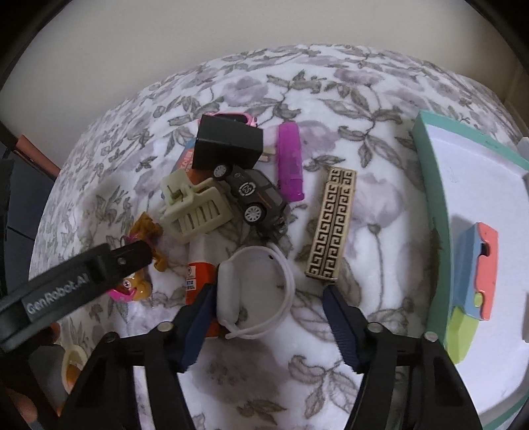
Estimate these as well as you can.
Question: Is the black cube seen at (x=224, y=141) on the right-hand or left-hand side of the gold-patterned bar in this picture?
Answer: left

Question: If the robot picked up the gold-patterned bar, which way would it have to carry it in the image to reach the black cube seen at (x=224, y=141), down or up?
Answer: up

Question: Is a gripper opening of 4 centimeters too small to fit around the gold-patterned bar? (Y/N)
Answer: N

